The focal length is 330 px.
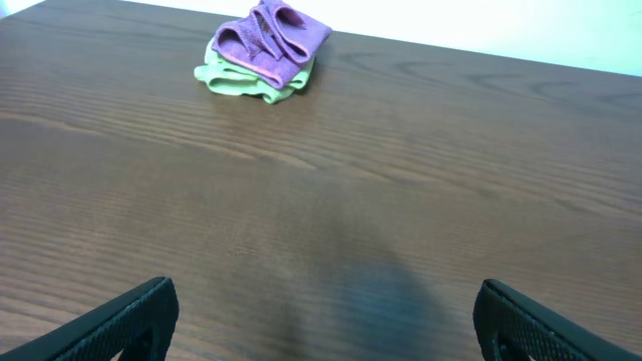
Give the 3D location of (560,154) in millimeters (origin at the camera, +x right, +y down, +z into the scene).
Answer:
(275, -30, 374)

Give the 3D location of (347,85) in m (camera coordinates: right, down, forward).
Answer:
(0.033, -0.128, 0.437)

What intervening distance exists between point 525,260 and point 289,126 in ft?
0.852

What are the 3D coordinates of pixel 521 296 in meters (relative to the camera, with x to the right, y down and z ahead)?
(0.049, 0.029, 0.080)

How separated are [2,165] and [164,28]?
31.7 centimetres

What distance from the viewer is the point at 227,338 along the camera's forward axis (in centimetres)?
20.7

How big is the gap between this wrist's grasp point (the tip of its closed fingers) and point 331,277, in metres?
0.153

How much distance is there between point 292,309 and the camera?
0.735 ft

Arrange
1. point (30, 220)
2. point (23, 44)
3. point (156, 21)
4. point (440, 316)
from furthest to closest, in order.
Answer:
1. point (156, 21)
2. point (23, 44)
3. point (30, 220)
4. point (440, 316)

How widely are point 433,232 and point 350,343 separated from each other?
12.1 cm

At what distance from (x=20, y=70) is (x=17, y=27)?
13.4 cm

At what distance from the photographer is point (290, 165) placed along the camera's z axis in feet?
1.053

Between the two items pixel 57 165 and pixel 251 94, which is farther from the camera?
pixel 251 94

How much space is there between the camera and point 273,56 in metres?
0.367

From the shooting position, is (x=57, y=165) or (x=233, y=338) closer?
(x=233, y=338)

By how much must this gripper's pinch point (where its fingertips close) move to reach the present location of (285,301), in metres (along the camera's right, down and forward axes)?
(-0.025, 0.050, 0.132)

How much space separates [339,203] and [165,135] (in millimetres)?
194

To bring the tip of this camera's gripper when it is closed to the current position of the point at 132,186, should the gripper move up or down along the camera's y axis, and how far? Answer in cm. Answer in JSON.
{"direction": "up", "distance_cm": 2.9}

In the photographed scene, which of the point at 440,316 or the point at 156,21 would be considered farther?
the point at 156,21

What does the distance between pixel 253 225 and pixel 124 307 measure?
0.647 feet

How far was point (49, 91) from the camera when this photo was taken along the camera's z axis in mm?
369

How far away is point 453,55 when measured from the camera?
53.7 cm

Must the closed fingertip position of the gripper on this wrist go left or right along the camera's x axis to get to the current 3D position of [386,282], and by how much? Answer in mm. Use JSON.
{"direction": "right", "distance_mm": 49}

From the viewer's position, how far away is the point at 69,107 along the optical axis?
352 mm

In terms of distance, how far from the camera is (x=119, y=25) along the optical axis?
1.646ft

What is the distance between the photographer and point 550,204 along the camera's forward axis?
317 millimetres

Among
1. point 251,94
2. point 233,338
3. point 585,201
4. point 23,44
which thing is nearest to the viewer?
point 233,338
